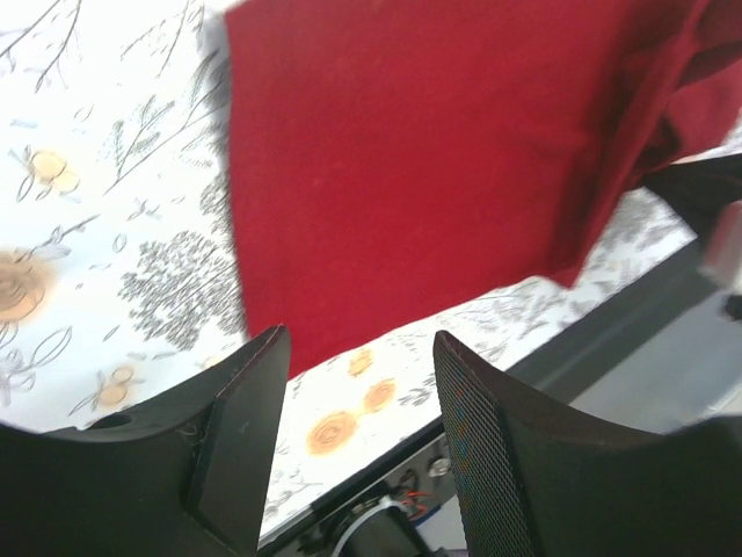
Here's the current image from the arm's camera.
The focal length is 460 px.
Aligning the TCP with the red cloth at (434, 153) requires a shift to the right.
